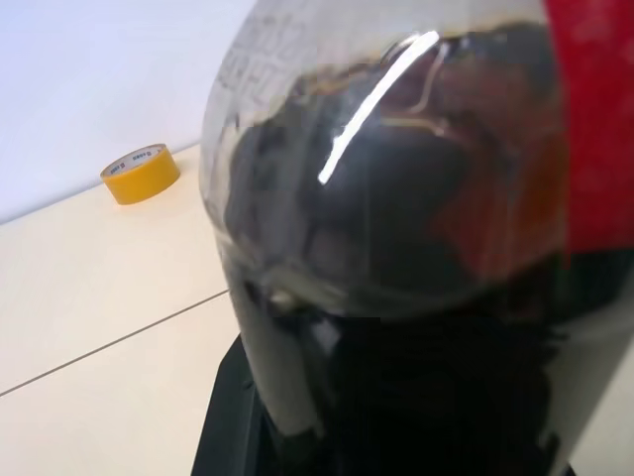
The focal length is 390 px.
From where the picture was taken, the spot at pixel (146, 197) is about 19.4 inches away.
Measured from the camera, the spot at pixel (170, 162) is 20.3 inches away.
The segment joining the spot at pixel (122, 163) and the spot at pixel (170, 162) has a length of 3.1 inches.
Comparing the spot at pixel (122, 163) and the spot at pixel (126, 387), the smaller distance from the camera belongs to the spot at pixel (126, 387).
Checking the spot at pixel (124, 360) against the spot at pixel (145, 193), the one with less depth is the spot at pixel (124, 360).
